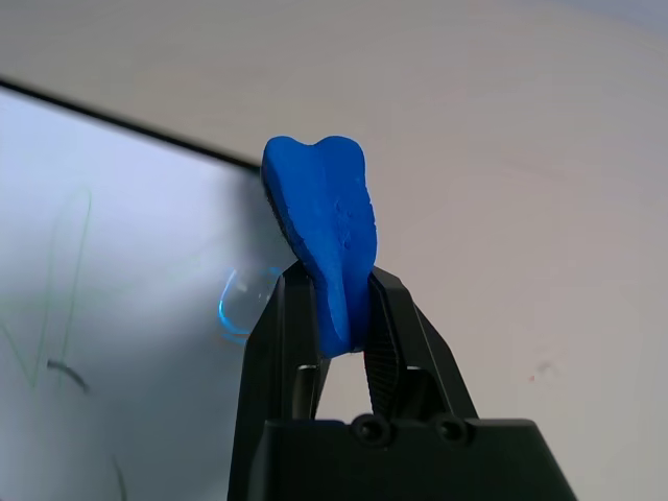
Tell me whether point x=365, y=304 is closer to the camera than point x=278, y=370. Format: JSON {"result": false}
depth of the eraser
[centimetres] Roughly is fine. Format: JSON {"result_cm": 12}
